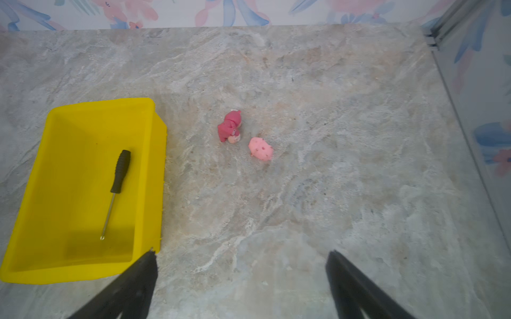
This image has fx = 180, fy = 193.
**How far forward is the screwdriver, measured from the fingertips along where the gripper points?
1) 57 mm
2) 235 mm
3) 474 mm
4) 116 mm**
2)

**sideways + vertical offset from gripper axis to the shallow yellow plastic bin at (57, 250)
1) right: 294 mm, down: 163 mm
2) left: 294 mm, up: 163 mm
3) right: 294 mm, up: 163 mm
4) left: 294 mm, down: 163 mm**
4)

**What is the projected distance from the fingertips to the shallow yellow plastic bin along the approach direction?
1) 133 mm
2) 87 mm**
1)

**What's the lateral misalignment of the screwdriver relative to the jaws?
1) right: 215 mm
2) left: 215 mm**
2)

